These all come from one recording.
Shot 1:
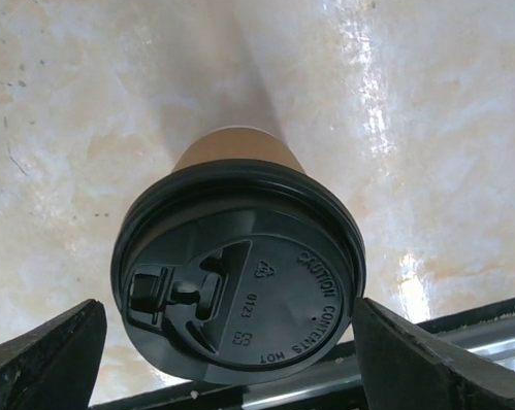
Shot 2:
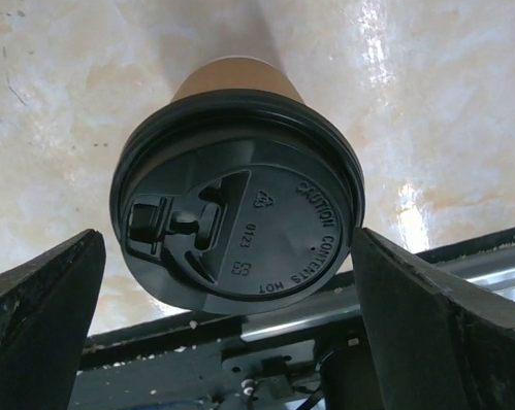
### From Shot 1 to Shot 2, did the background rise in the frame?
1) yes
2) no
1

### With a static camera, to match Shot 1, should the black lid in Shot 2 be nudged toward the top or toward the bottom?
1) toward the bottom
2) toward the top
1

